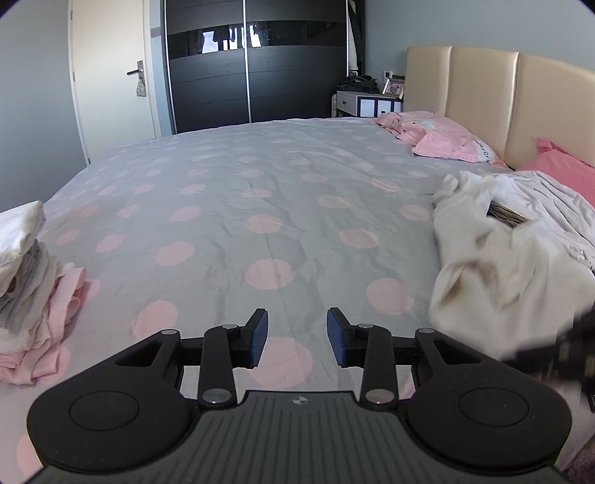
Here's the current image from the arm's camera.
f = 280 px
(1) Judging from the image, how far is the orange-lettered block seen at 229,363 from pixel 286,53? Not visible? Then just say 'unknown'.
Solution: unknown
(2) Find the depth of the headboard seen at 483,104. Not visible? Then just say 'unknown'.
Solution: 946 millimeters.
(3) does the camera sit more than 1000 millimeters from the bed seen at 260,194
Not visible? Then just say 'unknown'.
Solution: Nope.
